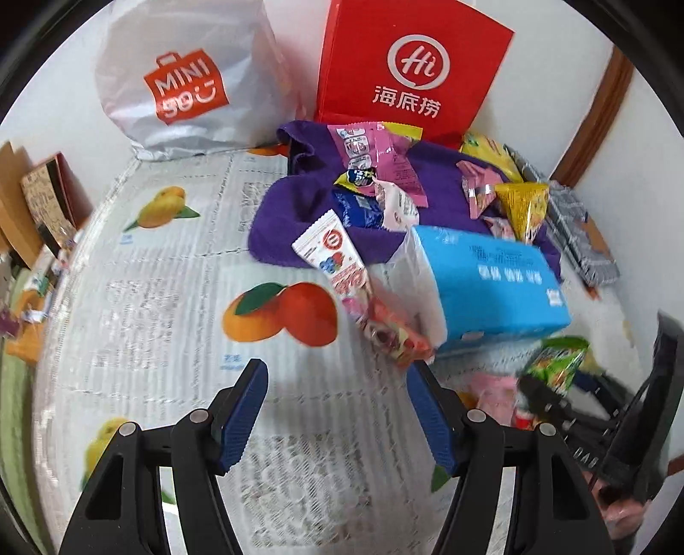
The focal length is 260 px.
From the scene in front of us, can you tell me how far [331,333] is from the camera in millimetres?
184

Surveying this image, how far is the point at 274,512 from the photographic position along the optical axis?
11.1cm

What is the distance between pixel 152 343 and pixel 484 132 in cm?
65.2

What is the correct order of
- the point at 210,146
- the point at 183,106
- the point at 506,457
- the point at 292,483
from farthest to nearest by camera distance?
the point at 210,146, the point at 183,106, the point at 292,483, the point at 506,457

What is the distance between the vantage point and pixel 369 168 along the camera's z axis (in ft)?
0.808

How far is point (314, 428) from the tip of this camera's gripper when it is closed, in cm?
5.2

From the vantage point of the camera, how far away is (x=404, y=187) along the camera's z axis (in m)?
0.259

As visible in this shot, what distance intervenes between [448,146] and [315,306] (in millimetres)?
333

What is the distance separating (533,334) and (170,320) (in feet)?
0.916

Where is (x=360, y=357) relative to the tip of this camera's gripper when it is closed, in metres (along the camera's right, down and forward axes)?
(0.016, 0.008, 0.047)

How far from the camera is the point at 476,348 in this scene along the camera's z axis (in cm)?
16.7

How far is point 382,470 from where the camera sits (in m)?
0.137

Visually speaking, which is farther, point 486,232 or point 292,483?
point 486,232

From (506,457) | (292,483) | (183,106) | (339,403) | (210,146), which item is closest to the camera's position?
(506,457)

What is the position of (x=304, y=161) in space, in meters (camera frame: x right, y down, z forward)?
(-0.034, -0.143, 0.250)

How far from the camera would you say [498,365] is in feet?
0.631

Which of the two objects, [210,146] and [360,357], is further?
[210,146]

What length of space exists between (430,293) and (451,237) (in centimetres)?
5.0

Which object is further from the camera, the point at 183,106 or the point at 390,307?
the point at 183,106

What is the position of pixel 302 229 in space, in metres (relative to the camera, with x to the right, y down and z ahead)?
(-0.025, -0.048, 0.183)

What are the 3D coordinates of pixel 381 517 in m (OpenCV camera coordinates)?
(0.027, 0.136, 0.117)

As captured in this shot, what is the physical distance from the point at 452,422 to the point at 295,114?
377 mm

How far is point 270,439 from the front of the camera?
0.454 feet

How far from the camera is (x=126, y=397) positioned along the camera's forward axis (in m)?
0.127

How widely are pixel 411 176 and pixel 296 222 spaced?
146 mm

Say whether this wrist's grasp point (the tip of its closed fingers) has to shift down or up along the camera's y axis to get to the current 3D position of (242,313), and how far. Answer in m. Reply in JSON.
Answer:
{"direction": "up", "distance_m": 0.023}

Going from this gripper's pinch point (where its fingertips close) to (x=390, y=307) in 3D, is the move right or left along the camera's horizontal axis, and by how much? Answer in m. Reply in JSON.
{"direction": "right", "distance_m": 0.035}
